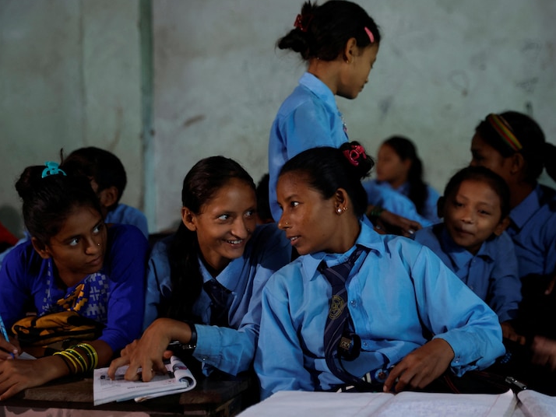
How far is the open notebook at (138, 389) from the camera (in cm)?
173.8
